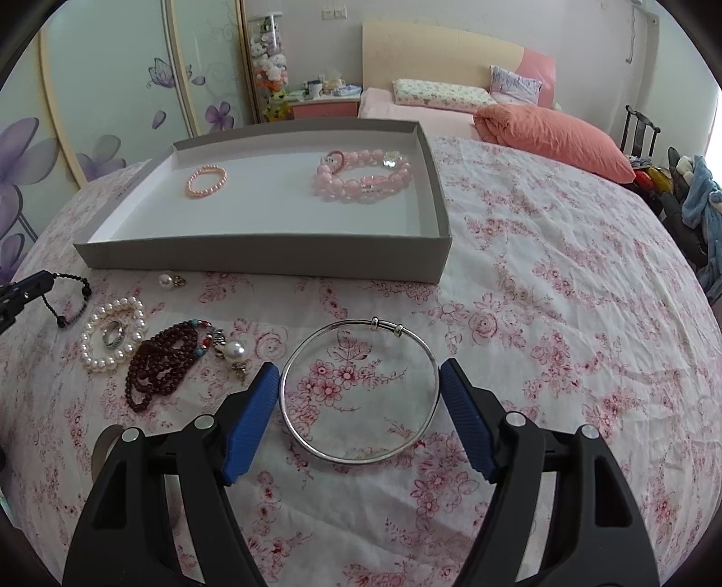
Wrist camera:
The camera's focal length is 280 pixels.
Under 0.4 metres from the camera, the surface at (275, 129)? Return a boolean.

True

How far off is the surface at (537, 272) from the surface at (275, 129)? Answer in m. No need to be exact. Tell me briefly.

My estimate is 0.30 metres.

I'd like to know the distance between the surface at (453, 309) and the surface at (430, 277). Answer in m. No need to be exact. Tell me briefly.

Just about 0.02 metres.

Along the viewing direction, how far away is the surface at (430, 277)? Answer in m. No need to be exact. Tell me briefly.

About 0.15 metres.

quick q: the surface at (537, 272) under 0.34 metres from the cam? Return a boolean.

True

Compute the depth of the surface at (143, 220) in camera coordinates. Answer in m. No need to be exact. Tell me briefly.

It's about 0.22 metres away.

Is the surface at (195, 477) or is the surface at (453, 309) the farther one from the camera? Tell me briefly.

The surface at (453, 309) is deeper.

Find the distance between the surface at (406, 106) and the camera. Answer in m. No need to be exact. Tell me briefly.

It's about 1.31 metres away.

